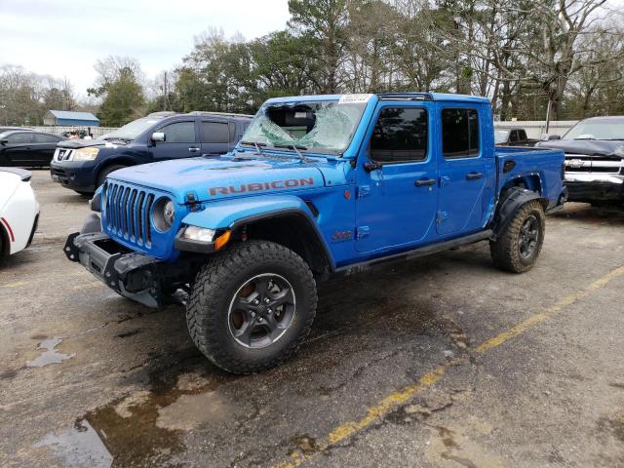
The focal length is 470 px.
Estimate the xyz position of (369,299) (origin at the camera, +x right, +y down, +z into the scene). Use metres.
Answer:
(0.56, 0.64, 4.62)

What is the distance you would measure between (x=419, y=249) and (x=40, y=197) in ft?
31.7

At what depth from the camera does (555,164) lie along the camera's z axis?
5891 millimetres

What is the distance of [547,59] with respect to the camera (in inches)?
866

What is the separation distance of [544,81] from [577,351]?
22.2 metres

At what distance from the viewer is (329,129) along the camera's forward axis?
12.8 ft

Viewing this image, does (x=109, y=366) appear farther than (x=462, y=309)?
No

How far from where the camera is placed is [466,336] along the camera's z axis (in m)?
3.82

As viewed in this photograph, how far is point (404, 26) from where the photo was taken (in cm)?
2473

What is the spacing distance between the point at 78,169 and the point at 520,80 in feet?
65.5

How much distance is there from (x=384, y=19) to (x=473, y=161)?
23.2 metres

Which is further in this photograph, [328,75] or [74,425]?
[328,75]

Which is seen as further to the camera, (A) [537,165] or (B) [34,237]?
(B) [34,237]

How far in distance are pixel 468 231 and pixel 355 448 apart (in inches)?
115

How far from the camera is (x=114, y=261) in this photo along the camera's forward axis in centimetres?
303

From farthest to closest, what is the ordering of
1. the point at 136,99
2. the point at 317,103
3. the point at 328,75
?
the point at 136,99
the point at 328,75
the point at 317,103

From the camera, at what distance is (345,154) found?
11.8 ft

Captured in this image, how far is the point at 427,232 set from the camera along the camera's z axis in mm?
4258

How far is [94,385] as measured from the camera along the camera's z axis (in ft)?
10.0

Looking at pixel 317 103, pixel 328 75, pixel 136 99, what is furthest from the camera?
pixel 136 99

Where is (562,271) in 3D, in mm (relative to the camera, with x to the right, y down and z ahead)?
(2954, 443, 5602)

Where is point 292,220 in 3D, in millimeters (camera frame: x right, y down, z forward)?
(-139, -91, 3295)

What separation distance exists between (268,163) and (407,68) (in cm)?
2531
